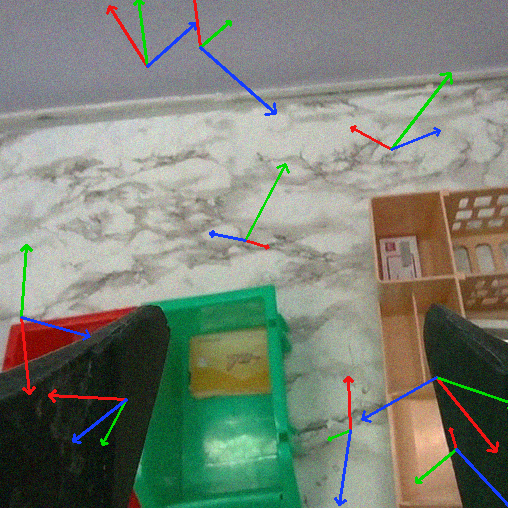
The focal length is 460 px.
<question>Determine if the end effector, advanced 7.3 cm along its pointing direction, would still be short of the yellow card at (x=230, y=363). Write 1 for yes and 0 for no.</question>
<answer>1</answer>
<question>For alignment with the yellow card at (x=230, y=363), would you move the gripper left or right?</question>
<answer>left</answer>
